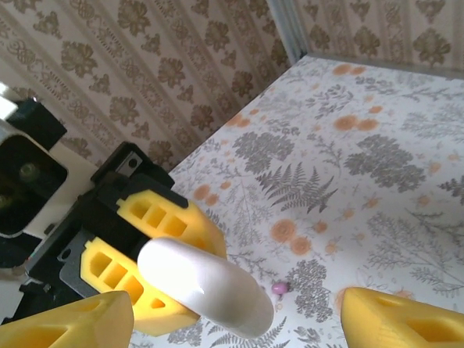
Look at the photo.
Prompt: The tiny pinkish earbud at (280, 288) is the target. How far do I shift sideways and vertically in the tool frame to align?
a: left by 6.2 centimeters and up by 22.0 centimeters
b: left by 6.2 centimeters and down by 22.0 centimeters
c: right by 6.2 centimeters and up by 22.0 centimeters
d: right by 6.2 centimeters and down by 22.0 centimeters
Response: d

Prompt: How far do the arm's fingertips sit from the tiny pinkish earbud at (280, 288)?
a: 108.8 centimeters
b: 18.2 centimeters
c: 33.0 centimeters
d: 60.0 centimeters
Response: c

